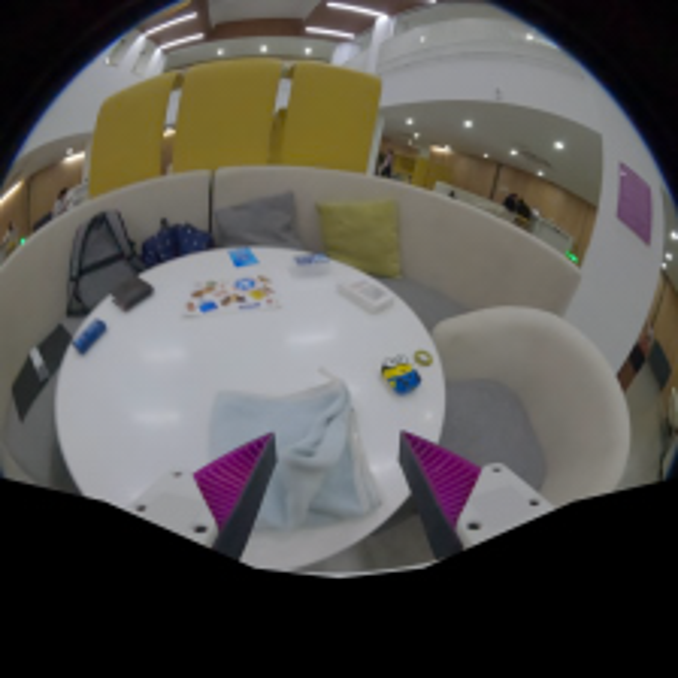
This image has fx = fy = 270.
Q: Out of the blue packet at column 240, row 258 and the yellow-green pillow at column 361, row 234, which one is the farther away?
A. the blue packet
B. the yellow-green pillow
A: B.
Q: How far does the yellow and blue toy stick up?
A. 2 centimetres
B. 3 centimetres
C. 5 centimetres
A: B.
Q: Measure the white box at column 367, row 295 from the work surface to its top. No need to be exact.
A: 2 centimetres.
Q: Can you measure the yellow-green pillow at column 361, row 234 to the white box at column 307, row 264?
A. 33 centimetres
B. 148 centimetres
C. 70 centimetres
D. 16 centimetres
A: C.
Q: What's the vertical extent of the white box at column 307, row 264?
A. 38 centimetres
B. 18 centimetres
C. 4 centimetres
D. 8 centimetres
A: C.
